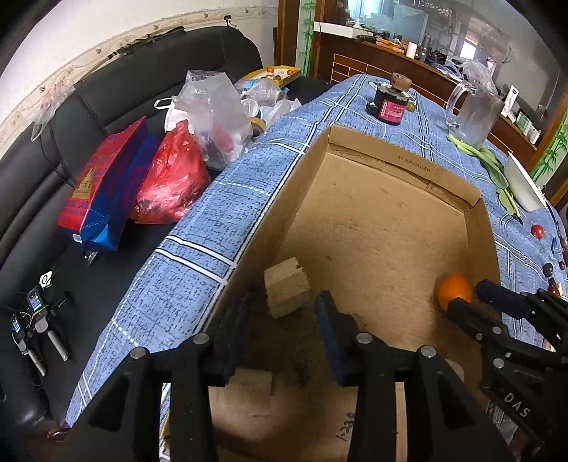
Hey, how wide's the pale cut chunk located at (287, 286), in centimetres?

2.6 centimetres

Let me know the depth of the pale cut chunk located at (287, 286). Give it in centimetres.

12.4 centimetres

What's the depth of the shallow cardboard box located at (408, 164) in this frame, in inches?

7.8 inches

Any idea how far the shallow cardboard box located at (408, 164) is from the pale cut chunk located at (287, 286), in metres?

0.189 metres

